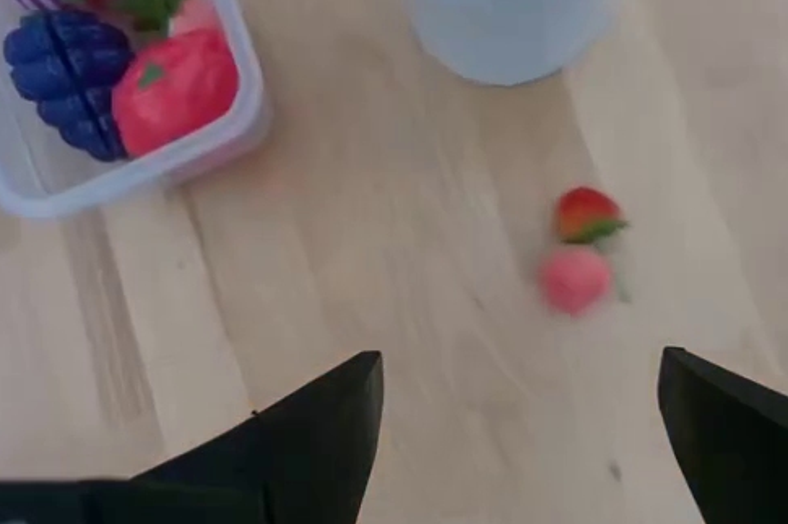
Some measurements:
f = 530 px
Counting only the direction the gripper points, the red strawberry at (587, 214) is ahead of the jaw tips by 124 mm.
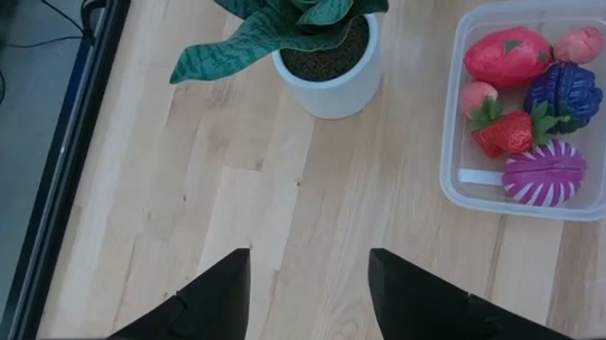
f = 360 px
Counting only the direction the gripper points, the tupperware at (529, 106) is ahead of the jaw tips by 208 mm.
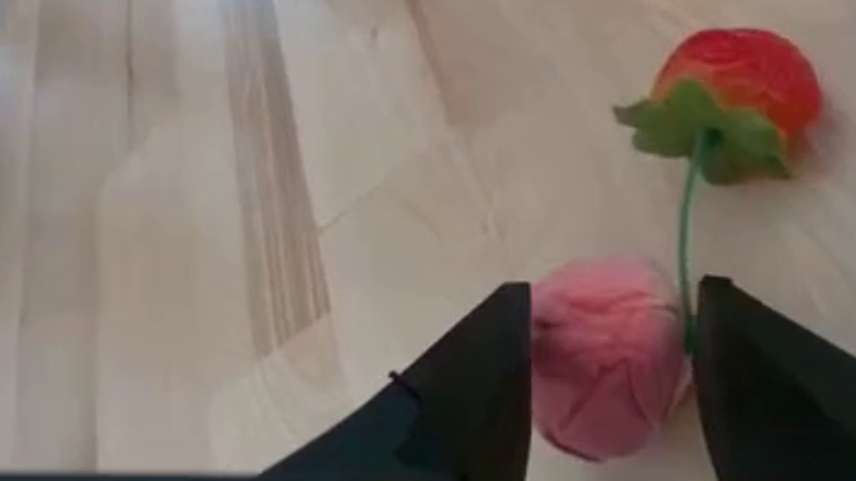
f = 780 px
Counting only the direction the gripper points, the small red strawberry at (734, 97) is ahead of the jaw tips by 17 mm.
